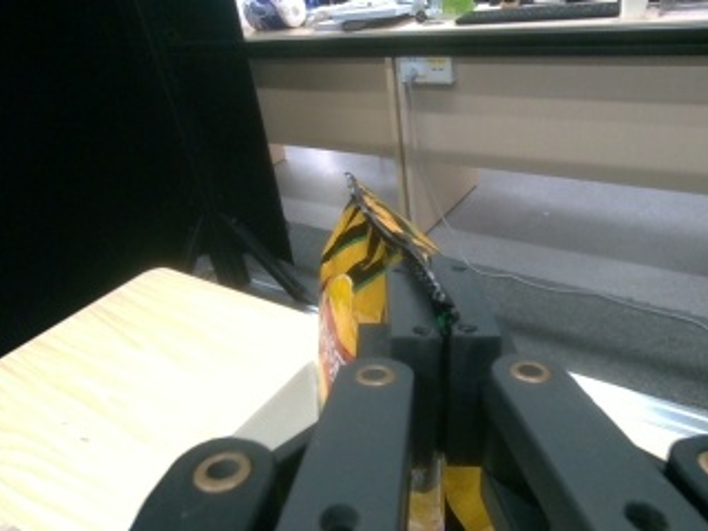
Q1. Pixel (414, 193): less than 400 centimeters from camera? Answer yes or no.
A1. yes

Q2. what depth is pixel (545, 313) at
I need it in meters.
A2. Pixel (545, 313) sits about 1.414 meters away.

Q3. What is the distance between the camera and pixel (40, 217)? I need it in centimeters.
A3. About 121.9 centimeters.

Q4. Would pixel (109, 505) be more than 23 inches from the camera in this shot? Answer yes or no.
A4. no

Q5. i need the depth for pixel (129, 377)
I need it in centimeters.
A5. Somewhere near 45.7 centimeters.

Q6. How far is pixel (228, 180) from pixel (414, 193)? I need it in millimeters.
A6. Estimated: 641 millimeters.

